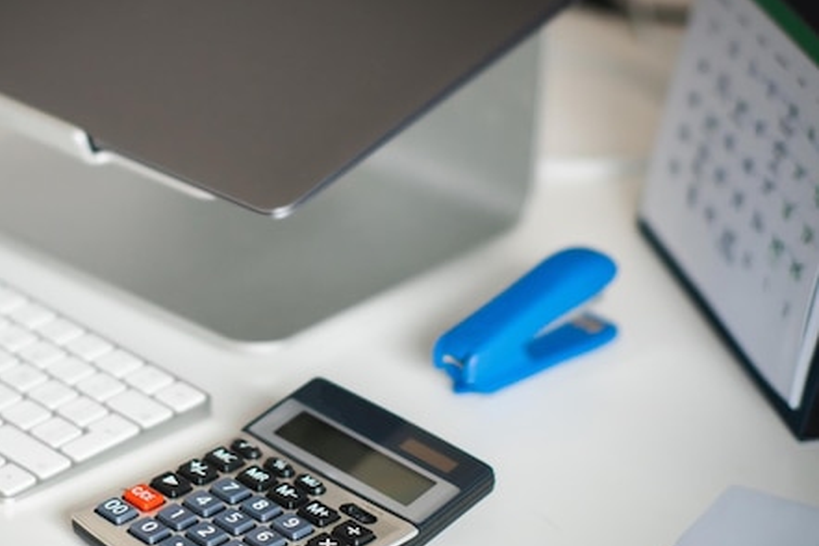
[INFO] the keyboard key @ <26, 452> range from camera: 88.7cm.
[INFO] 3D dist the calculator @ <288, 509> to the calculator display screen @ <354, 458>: 4.5cm.
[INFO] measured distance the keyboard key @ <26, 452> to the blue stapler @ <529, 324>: 21.8cm.
